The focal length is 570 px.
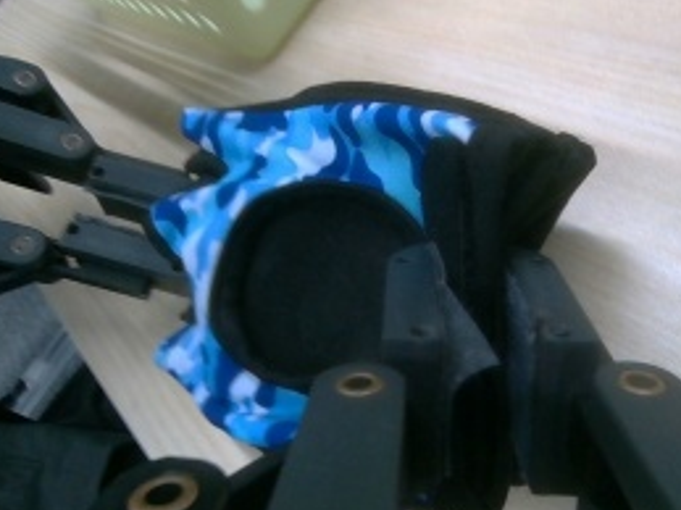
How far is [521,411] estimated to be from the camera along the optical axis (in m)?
0.074

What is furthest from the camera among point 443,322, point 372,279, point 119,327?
point 119,327

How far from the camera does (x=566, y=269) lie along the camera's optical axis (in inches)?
4.78

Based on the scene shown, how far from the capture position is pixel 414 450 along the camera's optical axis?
0.236ft

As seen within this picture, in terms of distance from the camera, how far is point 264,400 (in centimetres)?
10.4

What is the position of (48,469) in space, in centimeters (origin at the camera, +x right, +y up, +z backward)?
(-14.9, -11.1, -31.6)

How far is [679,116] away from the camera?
12.1cm

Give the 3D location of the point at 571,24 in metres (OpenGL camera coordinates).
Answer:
(0.064, 0.063, -0.150)

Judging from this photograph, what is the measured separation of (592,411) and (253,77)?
19.5 centimetres

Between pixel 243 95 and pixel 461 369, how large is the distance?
174mm

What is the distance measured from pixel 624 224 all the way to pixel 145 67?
23.9 centimetres

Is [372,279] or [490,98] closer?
[372,279]

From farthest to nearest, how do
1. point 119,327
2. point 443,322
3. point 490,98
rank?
point 119,327 > point 490,98 > point 443,322

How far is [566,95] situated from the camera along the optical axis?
14.1 cm

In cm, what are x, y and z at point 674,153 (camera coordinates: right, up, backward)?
(7.4, 2.2, -11.8)

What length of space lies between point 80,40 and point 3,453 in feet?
0.786

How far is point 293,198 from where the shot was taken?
0.104m

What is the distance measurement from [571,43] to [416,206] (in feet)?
0.277

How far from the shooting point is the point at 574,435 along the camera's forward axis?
0.226 ft

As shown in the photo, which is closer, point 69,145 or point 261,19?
point 69,145

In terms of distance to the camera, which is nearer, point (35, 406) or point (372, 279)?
point (372, 279)

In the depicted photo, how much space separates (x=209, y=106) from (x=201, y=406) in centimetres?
14.0

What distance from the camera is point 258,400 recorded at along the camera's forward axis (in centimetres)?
10.5
